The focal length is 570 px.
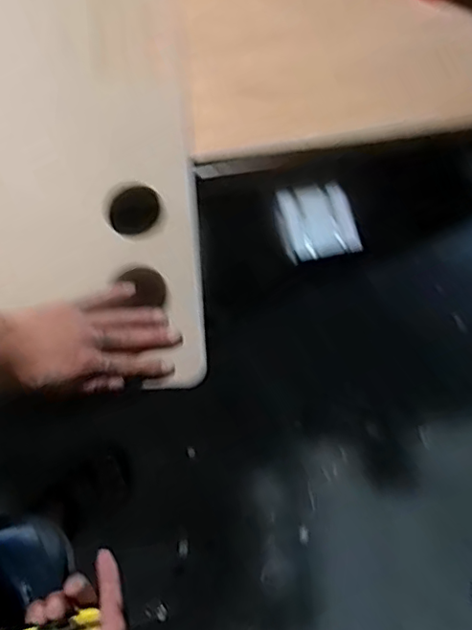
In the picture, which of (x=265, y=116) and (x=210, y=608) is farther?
(x=210, y=608)

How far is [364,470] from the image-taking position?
1.488 metres

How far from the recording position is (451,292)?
67.06 inches

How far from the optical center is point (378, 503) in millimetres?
1490

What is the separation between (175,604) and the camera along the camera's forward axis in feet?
4.384

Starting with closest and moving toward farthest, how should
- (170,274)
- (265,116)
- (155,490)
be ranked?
1. (170,274)
2. (265,116)
3. (155,490)

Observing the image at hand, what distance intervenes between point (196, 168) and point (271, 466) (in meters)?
0.951

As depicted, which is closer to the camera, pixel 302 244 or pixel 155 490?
pixel 302 244

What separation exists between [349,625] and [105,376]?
1.121 meters

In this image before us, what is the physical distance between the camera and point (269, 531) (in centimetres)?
142.6

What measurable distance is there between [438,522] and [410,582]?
18.1cm

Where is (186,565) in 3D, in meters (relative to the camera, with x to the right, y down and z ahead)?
(-0.127, 0.555, 1.353)

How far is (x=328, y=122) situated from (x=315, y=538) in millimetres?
1070

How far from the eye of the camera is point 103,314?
55.4 centimetres

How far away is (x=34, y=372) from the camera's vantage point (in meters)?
0.498

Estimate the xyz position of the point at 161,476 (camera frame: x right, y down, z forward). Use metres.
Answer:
(-0.184, 0.364, 1.350)

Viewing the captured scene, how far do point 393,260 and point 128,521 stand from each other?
3.195 ft

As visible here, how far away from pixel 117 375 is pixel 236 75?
1.278 ft

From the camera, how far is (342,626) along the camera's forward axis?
4.620 feet

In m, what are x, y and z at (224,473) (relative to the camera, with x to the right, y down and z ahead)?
(-0.041, 0.363, 1.402)

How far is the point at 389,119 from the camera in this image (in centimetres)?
69.1

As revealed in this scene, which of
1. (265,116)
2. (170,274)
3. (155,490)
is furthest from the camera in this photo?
(155,490)
